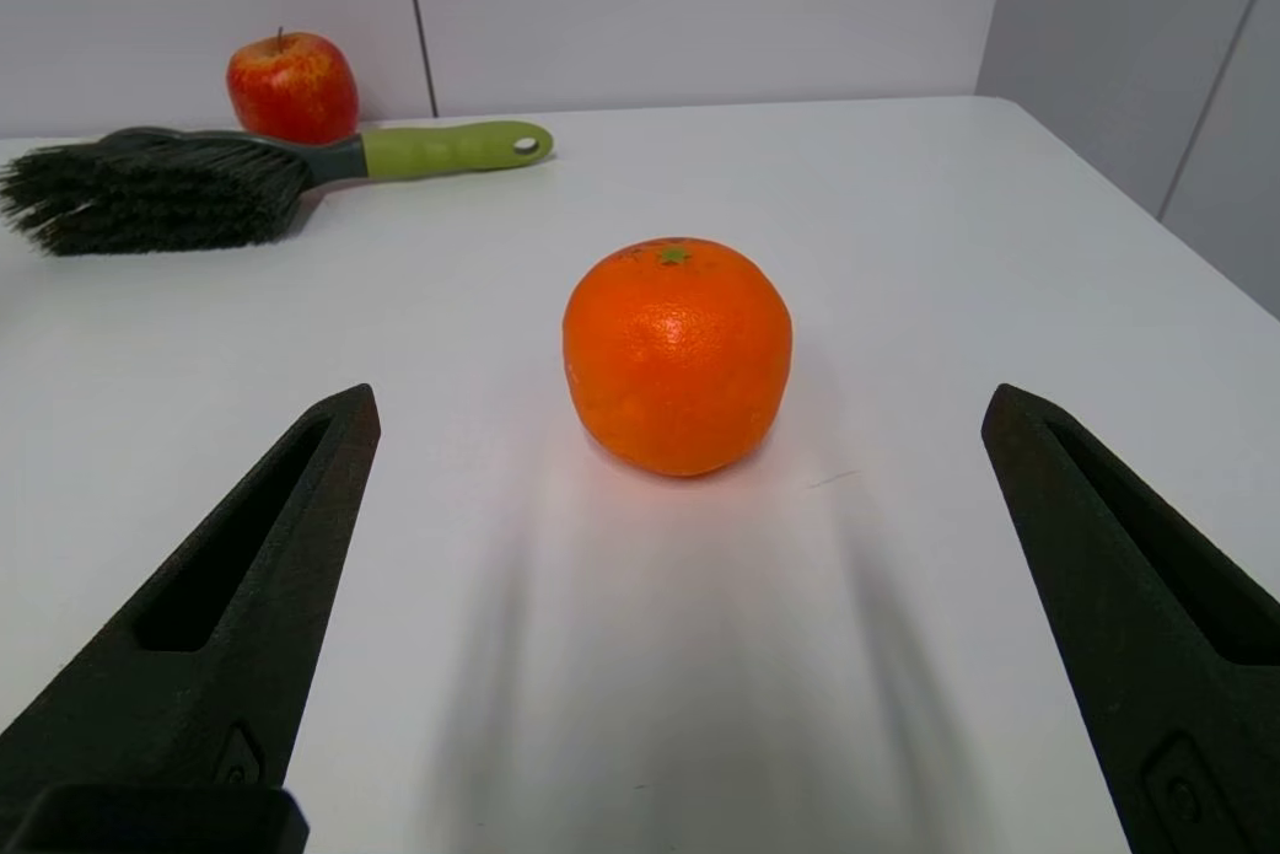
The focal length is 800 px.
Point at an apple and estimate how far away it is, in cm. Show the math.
Location: (289, 75)
Opposite edges: (227, 83), (357, 91)
Size in the image = √((357 − 227)² + (91 − 83)²) = 130 px
True size ≈ 7.7 cm
Depth = focal length × true size / size in the image = 800 × 7.7 / 130 = 47.4 cm
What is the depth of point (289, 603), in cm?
9.4
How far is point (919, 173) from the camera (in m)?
0.460
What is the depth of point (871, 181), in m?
0.453
